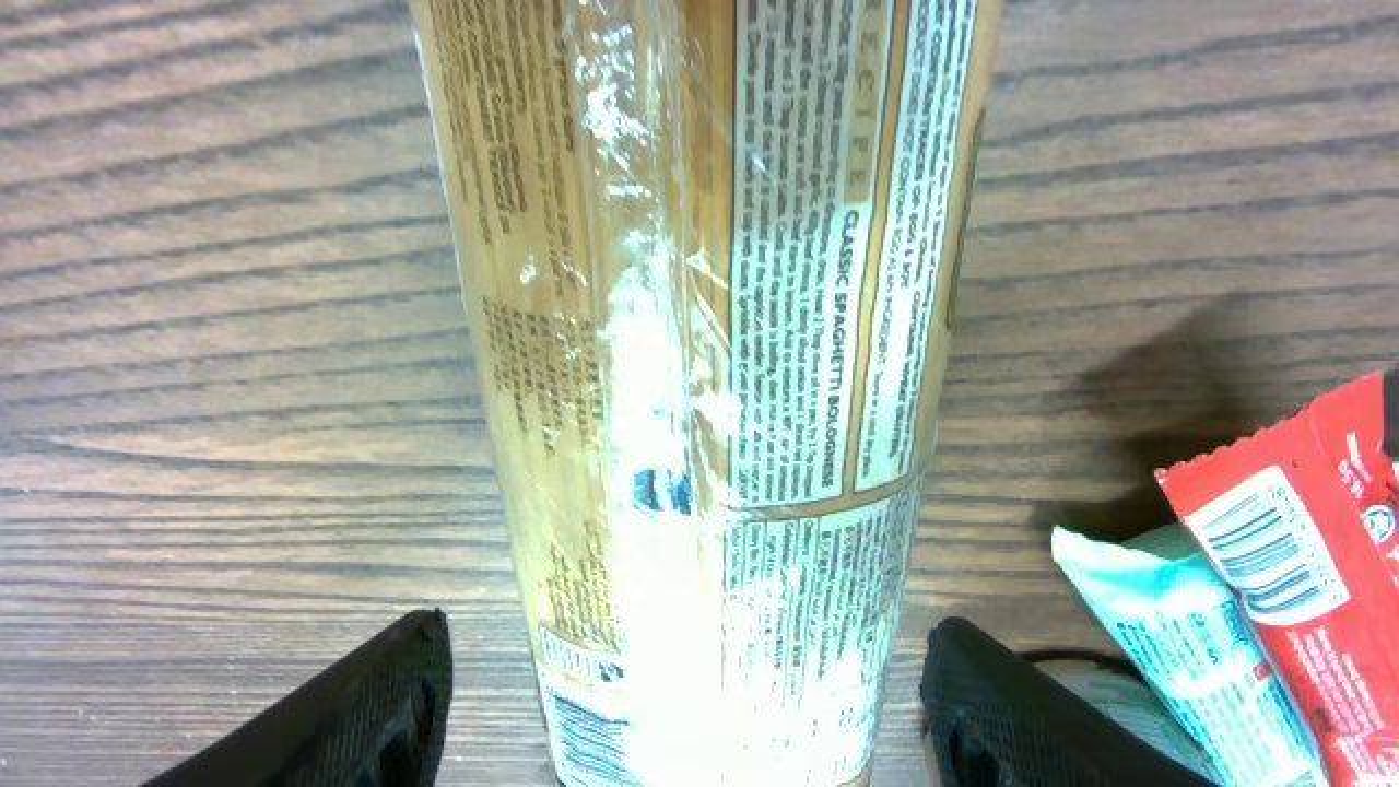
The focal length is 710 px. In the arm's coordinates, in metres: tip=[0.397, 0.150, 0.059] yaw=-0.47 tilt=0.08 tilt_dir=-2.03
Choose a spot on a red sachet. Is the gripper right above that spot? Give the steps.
Red sachet: at (1284, 501)
Where the gripper would land: (693, 510)
Offset right in the picture ~ 0.095 m
Offset up in the picture ~ 0.007 m
Picture right, in the arm's axes = (cos(yaw), sin(yaw)) = (cos(-0.47), sin(-0.47)) = (0.892, -0.453)
Picture up, in the arm's axes = (-sin(yaw), cos(yaw)) = (0.453, 0.892)
Move = offset right * picture right + offset up * picture up = 0.095 * (0.892, -0.453) + 0.007 * (0.453, 0.892) = (0.088, -0.037) m
Goal = tip + move = (0.397, 0.150) + (0.088, -0.037) = (0.485, 0.113) m
Length of the move = sqrt(0.088**2 + (-0.037)**2) = 0.095 m
Lined up (within 0.02 m)? 0.095 >= 0.02, so no
